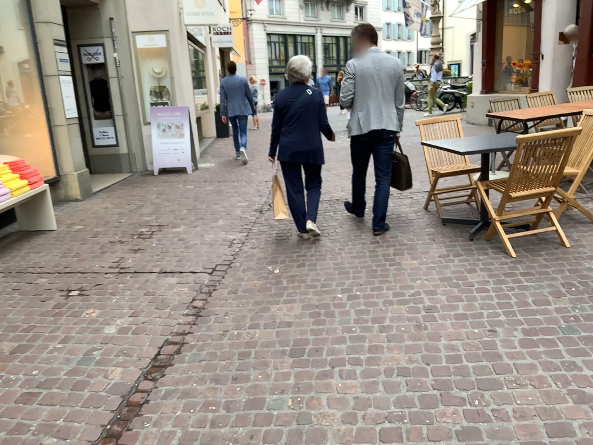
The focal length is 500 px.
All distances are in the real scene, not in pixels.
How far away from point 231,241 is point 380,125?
1741 millimetres

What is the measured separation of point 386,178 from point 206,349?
7.89 ft

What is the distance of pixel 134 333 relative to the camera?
3.10m

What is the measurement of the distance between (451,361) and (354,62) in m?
2.73

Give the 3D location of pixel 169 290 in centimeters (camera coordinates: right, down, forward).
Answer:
(-92, 50, 371)

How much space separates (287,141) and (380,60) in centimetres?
104

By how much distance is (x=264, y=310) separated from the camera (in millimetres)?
3268

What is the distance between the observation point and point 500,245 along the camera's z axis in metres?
3.97

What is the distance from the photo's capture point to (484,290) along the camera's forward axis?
10.5 ft

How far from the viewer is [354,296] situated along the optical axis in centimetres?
332

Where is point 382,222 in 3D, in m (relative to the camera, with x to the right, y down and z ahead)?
(0.82, 0.00, 4.49)

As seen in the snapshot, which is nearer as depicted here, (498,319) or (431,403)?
(431,403)

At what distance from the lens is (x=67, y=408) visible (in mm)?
2426

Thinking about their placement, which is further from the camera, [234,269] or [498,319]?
[234,269]

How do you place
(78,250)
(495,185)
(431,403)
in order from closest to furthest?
(431,403), (495,185), (78,250)

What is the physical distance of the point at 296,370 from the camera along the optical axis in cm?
255

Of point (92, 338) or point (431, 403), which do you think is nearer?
point (431, 403)

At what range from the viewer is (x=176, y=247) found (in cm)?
462

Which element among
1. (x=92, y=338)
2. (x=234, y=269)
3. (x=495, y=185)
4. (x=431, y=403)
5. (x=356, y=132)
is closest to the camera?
(x=431, y=403)

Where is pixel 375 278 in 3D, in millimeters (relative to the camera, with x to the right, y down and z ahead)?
(608, 401, 3588)

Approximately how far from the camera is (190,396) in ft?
8.07

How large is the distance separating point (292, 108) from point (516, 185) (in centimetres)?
187

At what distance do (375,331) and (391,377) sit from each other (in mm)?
457
